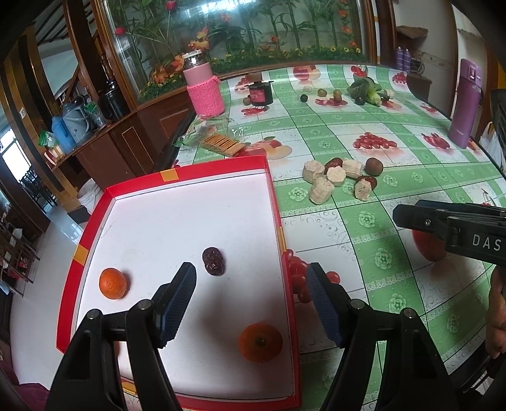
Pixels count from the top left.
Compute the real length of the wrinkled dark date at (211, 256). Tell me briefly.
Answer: It's about 2.6 cm long.
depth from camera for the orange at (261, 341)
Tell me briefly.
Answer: The depth is 10.9 cm.
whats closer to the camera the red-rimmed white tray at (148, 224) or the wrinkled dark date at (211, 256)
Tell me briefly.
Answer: Should be the wrinkled dark date.
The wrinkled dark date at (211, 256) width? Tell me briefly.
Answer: Just about 1.7 cm.
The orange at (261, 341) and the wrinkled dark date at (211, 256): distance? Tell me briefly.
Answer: ~8.5 cm
